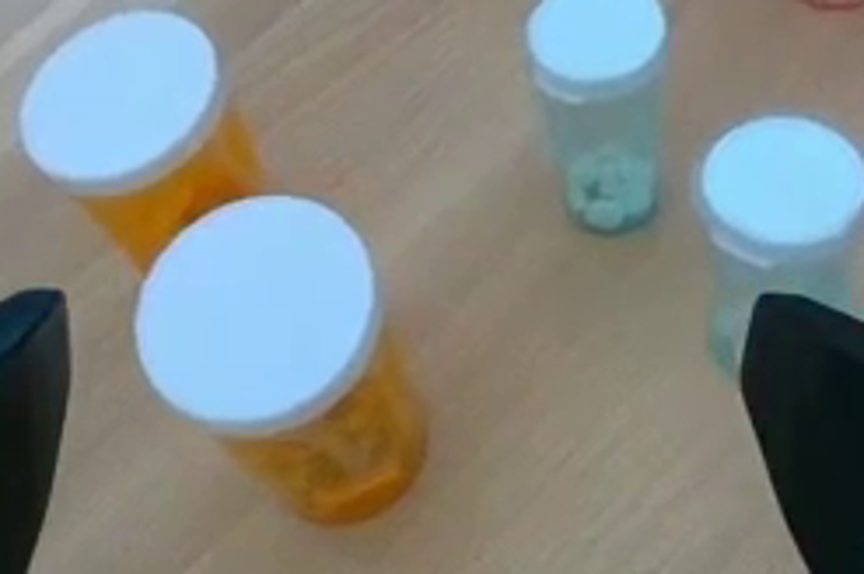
Input: Which side is the orange bottle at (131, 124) on compared to the white cap at (264, 299) in the image, right or left?
Output: left
Input: Is the white cap at (264, 299) too wide to fit between gripper fingers that open to 0.1 metres?
Output: no
Input: Which vertical direction in the frame gets the white cap at (264, 299) over to the orange bottle?
Output: up
